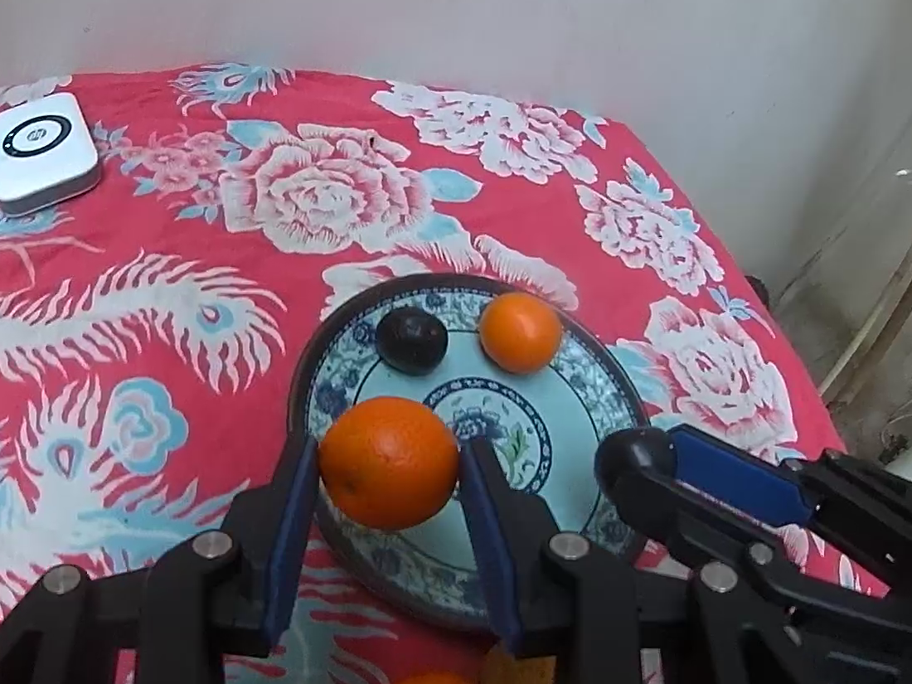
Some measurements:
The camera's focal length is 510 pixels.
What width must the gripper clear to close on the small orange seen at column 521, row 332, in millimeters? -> 35 mm
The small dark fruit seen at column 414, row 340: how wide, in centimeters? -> 2.7 cm
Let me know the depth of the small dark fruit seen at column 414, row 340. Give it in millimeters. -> 185 mm
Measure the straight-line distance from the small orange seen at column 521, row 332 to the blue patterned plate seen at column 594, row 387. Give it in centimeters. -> 4.9 cm
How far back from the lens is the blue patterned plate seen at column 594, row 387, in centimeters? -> 20.9 cm
